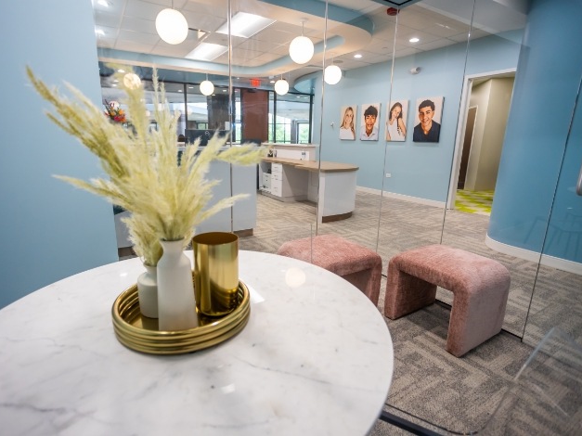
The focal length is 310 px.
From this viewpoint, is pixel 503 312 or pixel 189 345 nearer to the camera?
pixel 189 345

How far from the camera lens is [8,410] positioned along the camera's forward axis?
554mm

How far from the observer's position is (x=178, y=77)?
8202 mm

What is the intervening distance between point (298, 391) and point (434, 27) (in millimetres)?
5359

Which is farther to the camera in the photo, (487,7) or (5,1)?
(487,7)

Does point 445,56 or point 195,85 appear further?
point 195,85

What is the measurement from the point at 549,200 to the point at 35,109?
438 cm

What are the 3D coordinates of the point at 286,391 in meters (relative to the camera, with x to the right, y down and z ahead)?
(-0.01, 0.34, 0.62)

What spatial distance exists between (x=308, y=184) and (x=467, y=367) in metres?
4.66

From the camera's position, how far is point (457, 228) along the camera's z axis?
4513 mm

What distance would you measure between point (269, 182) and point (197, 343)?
5.94 meters

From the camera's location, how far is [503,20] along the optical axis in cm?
389

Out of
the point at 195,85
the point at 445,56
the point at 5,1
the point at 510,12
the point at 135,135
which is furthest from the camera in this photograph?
the point at 195,85

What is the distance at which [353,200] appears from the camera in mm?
4909

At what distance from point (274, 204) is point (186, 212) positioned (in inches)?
202

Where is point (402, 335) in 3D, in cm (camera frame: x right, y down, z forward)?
(73, 77, 207)

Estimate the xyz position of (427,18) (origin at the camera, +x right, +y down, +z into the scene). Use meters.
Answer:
(1.81, -2.66, 4.22)

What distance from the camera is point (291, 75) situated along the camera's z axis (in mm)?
8215

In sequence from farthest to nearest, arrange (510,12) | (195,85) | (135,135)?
(195,85) > (510,12) > (135,135)

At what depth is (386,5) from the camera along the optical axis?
12.9 ft

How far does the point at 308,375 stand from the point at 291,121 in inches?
419

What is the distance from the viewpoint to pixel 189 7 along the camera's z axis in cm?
423

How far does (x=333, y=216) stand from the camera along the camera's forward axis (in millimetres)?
4730
